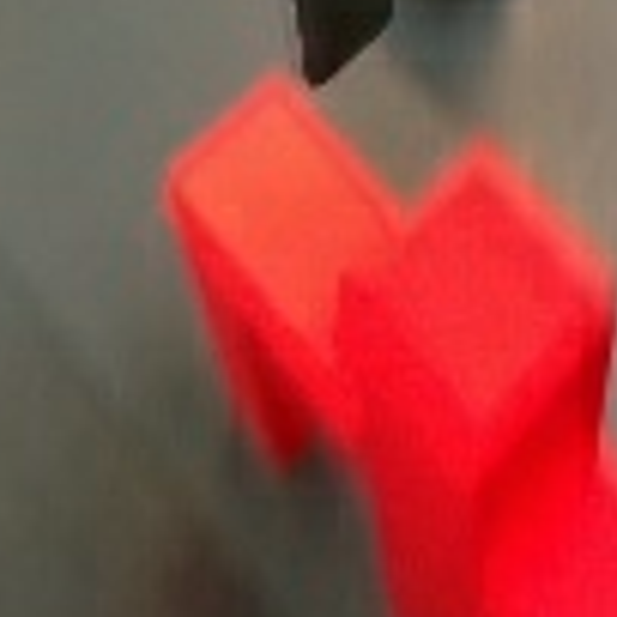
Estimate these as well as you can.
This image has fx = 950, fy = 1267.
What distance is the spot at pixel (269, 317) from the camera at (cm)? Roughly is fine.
I'd estimate 19 cm.
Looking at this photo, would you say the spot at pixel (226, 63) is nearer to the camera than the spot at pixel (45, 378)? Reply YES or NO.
NO
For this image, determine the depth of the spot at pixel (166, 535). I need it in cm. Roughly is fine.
That's 22 cm.
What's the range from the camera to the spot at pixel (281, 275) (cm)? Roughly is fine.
It's about 19 cm away.
